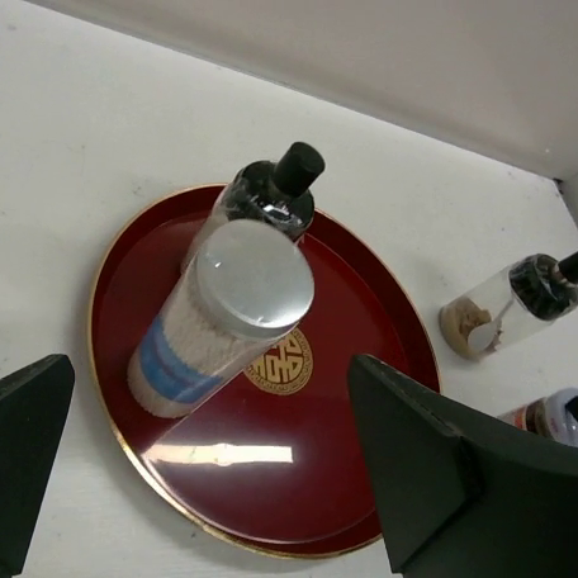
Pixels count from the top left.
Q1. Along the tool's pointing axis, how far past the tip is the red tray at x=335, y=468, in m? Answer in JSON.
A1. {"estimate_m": 0.062}

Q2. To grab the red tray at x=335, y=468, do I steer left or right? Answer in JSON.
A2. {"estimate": "right"}

